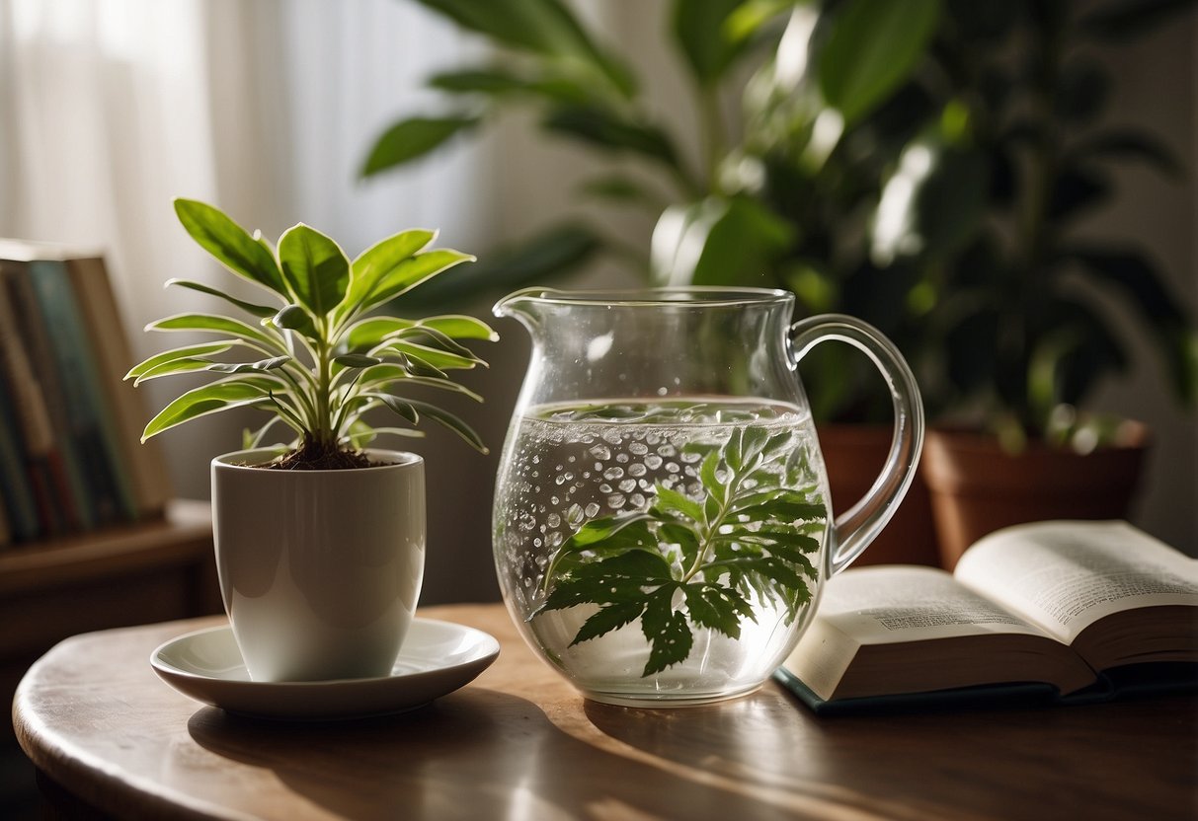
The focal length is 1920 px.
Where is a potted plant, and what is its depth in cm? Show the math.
Pixel: (327, 480)
Edges: (305, 225), (324, 678)
Span in pixels = sqrt((324 - 305)**2 + (678 - 225)**2) = 453 px
Real span ~ 20.2 cm
Depth = focal length * real span / span in pixels = 1920 * 20.2 / 453 = 85.6 cm
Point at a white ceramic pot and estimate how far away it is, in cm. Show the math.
Pixel: (320, 562)
Edges: (313, 472), (325, 678)
Span in pixels = sqrt((325 - 313)**2 + (678 - 472)**2) = 206 px
Real span ~ 9.1 cm
Depth = focal length * real span / span in pixels = 1920 * 9.1 / 206 = 84.8 cm
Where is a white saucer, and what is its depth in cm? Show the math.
Pixel: (325, 701)
Edges: (162, 679), (498, 655)
Span in pixels = sqrt((498 - 162)**2 + (679 - 655)**2) = 337 px
Real span ~ 15.0 cm
Depth = focal length * real span / span in pixels = 1920 * 15.0 / 337 = 85.5 cm
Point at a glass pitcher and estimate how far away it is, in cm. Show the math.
Pixel: (676, 488)
Edges: (618, 701), (730, 291)
Span in pixels = sqrt((730 - 618)**2 + (701 - 291)**2) = 425 px
Real span ~ 18.9 cm
Depth = focal length * real span / span in pixels = 1920 * 18.9 / 425 = 85.4 cm
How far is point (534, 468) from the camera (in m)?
0.859
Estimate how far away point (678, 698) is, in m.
0.877
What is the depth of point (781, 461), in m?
0.851
